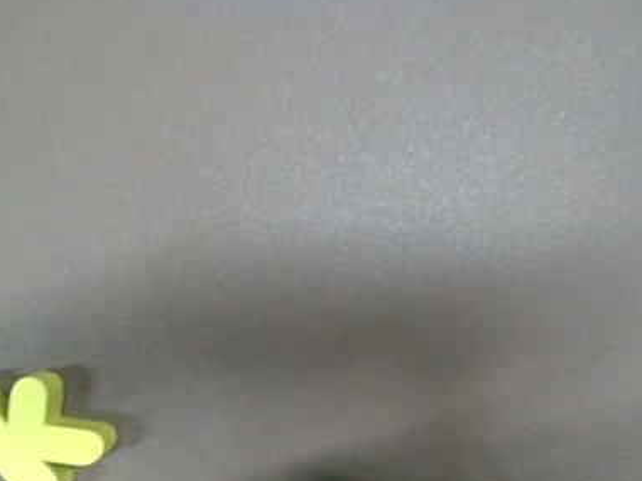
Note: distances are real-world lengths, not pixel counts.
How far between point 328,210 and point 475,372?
0.164ft

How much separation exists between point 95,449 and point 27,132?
7.2cm

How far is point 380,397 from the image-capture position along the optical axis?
0.15 m

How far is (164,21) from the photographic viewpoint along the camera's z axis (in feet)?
0.51

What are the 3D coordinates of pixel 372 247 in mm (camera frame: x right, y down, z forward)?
(12, 2, 149)

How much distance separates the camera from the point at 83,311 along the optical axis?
155 millimetres

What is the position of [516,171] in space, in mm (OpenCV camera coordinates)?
(44, -16, 146)

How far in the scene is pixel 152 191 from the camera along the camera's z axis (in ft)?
0.51

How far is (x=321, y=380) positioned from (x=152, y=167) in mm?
61

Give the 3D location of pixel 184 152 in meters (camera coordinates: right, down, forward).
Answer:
(-0.030, -0.019, 0.154)

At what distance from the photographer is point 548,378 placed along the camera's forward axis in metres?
0.14

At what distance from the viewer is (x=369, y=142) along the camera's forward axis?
0.15m

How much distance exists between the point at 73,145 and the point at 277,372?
0.225 feet

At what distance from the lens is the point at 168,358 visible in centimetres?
15.3

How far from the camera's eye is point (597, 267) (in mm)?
144

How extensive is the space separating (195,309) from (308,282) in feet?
0.09

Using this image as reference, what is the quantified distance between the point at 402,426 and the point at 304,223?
5.2cm

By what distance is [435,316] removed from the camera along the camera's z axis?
0.483ft
